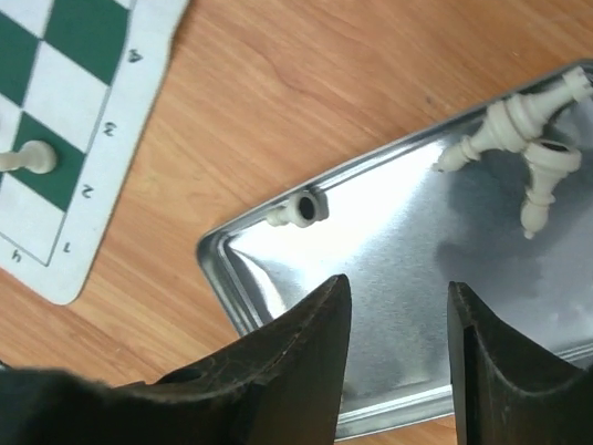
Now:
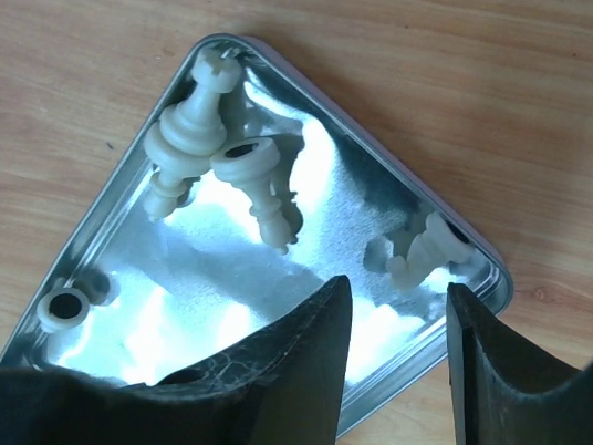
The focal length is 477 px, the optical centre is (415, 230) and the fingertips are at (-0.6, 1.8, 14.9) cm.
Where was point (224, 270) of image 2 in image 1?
[460, 231]
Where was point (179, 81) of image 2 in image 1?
[542, 79]
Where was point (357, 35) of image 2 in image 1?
out of view
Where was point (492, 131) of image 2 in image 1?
out of view
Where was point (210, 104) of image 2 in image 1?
[561, 105]
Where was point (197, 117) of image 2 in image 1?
[546, 110]
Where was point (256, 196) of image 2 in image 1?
[545, 185]
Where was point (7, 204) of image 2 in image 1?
[304, 108]
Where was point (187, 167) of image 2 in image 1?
[509, 141]
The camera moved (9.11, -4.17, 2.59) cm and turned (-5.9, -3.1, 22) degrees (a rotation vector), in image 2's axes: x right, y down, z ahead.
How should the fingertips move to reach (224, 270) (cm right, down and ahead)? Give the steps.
In image 1: (460, 231)
Lens distortion: small
Corrected for the turn = (460, 231) rotated by (5.9, 3.1, -22) degrees = (474, 161)
Shift in x = 474 - 224 = 250 px
Pixels from centre = 474 - 415 = 59 px
Depth = (focal length * move right - pixels from centre * move ahead) / shift = (477 * 9.11 - 59 * 2.59) / 250 = (4345.47 - 152.81) / 250 = 4192.66 / 250 = 16.8 cm
Right of the camera = (x - centre x) * depth / focal length = (224 - 415) * 16.8 / 477 = -6.7 cm
Down from the camera = (y - centre y) * depth / focal length = (270 - 230) * 16.8 / 477 = 1.4 cm
From the fingertips = (right, down, depth) - fingertips = (-6.7, 1.4, 16.8) - (-0.6, 1.8, 14.9) = (-6.1, -0.4, 1.9) cm
Between the fingers? no
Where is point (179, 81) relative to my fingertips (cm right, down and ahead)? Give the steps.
In image 1: (542, 79)
Lens distortion: small
Corrected for the turn = (542, 79) rotated by (5.9, 3.1, -22) degrees = (496, -23)
Shift in x = 496 - 179 = 317 px
Pixels from centre = 496 - 415 = 81 px
Depth = (focal length * move right - pixels from centre * move ahead) / shift = (477 * 9.11 - 81 * 2.59) / 317 = (4345.47 - 209.79) / 317 = 4135.68 / 317 = 13.0 cm
Right of the camera = (x - centre x) * depth / focal length = (179 - 415) * 13.0 / 477 = -6.4 cm
Down from the camera = (y - centre y) * depth / focal length = (81 - 230) * 13.0 / 477 = -4.1 cm
From the fingertips = (right, down, depth) - fingertips = (-6.4, -4.1, 13.0) - (-0.6, 1.8, 14.9) = (-5.8, -5.9, -1.9) cm
Between the fingers? no
